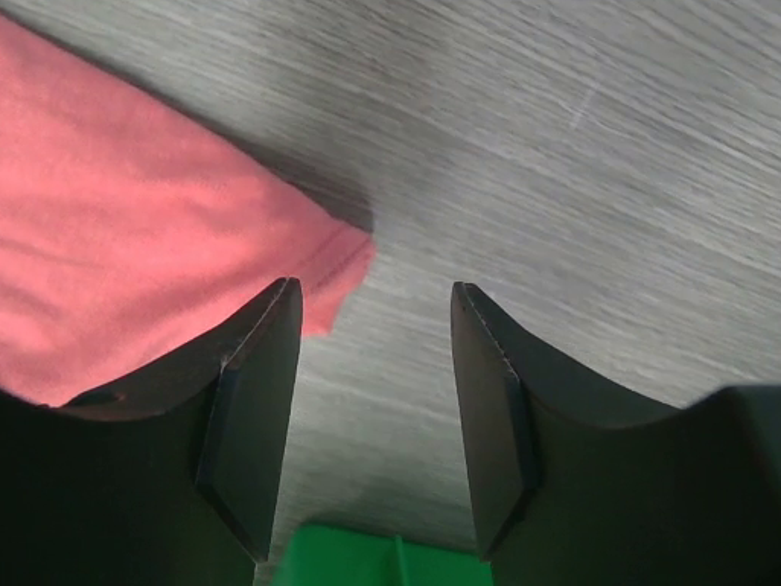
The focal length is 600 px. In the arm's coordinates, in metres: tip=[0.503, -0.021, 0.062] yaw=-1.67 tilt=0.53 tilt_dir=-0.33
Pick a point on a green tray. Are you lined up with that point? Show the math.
Green tray: pixel (326, 556)
Where the gripper would land: (358, 231)
Offset right in the image ≈ -0.013 m
Offset up in the image ≈ -0.129 m
Image right, in the arm's axes = (cos(yaw), sin(yaw)) = (cos(-1.67), sin(-1.67)) = (-0.099, -0.995)
Image up, in the arm's axes = (-sin(yaw), cos(yaw)) = (0.995, -0.099)
Move = offset right × image right + offset up × image up = -0.013 × (-0.099, -0.995) + (-0.129) × (0.995, -0.099) = (-0.127, 0.026) m
Goal = tip + move = (0.503, -0.021) + (-0.127, 0.026) = (0.376, 0.005) m
Length of the move = √((-0.127)² + 0.026²) = 0.130 m
Lined up (within 0.02 m)? 0.130 ≥ 0.02, so no
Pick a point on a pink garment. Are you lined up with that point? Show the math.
Pink garment: pixel (82, 229)
Where the gripper would land: (358, 231)
Offset right in the image ≈ -0.082 m
Offset up in the image ≈ 0.005 m
Image right, in the arm's axes = (cos(yaw), sin(yaw)) = (cos(-1.67), sin(-1.67)) = (-0.099, -0.995)
Image up, in the arm's axes = (-sin(yaw), cos(yaw)) = (0.995, -0.099)
Move = offset right × image right + offset up × image up = -0.082 × (-0.099, -0.995) + 0.005 × (0.995, -0.099) = (0.013, 0.081) m
Goal = tip + move = (0.503, -0.021) + (0.013, 0.081) = (0.516, 0.060) m
Length of the move = √(0.013² + 0.081²) = 0.082 m
Lined up (within 0.02 m)? 0.082 ≥ 0.02, so no
